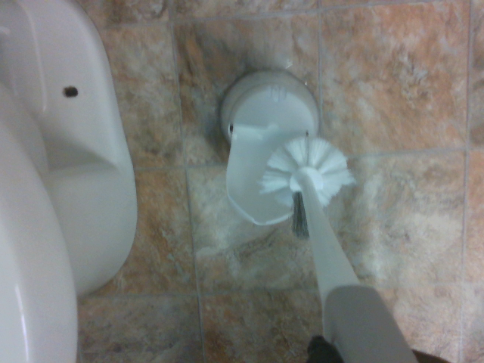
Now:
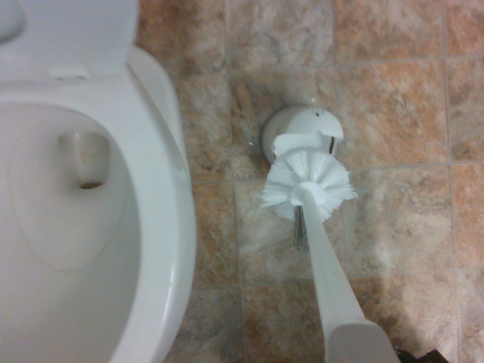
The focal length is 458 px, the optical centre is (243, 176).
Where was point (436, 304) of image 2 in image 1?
[436, 321]
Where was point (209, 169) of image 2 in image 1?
[155, 152]
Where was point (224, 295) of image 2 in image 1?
[177, 304]
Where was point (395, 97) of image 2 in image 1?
[399, 58]
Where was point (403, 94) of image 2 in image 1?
[410, 54]
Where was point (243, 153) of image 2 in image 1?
[197, 133]
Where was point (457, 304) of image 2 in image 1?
[462, 321]
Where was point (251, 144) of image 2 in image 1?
[207, 121]
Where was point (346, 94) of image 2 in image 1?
[333, 55]
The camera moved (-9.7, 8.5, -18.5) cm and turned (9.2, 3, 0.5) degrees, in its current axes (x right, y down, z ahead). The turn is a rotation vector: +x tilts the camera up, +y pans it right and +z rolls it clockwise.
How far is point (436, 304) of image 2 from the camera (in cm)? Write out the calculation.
Same point in image 1: (436, 321)
Lens distortion: small
With the camera's turn undone = (436, 321) rotated by (-9.2, -3, -0.5) degrees = (422, 401)
Parallax in y = 401 − 304 = 97 px
Pixels from centre = 401 − 176 = 225 px
Depth = (focal length × move down − pixels from centre × move ahead) / parallax = (458 × 8.5 − 225 × (-18.5)) / 97 = (3893 − (-4162.5)) / 97 = 8055.5 / 97 = 83.0 cm
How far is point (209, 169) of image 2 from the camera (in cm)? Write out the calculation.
Same point in image 1: (155, 152)
Lens distortion: small
With the camera's turn undone = (155, 152) rotated by (-9.2, -3, -0.5) degrees = (129, 227)
Parallax in x = 129 − 209 = -80 px
Pixels from centre = 129 − 243 = -114 px
Depth = (focal length × move right − pixels from centre × move ahead) / parallax = (458 × (-9.7) − (-114) × (-18.5)) / (-80) = (-4442.6 − 2109) / (-80) = -6551.6 / (-80) = 81.9 cm
